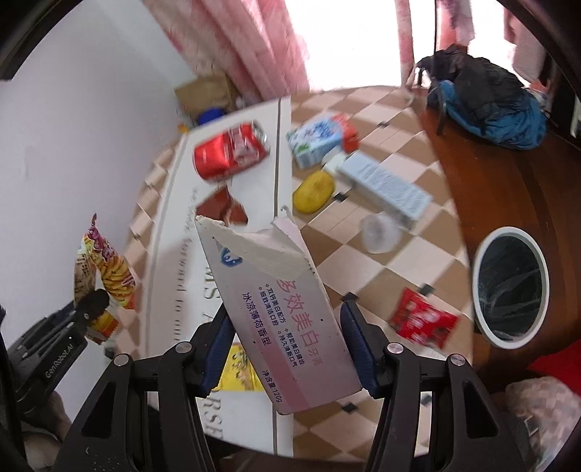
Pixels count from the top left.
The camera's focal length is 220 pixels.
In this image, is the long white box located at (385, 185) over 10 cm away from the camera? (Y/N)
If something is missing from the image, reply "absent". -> Y
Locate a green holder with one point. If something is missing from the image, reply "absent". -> absent
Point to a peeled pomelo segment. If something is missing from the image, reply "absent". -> absent
